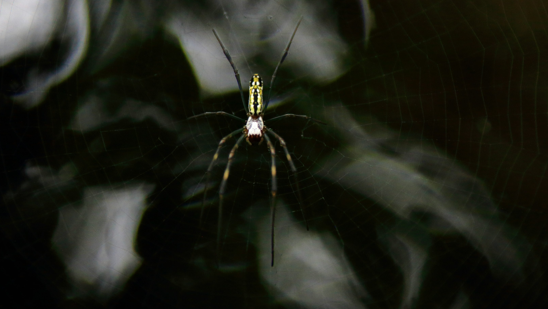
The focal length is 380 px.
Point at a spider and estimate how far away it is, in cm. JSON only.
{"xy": [255, 135], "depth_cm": 14.1}
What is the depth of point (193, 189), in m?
0.157
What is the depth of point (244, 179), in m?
0.158
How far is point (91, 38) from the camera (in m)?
0.144
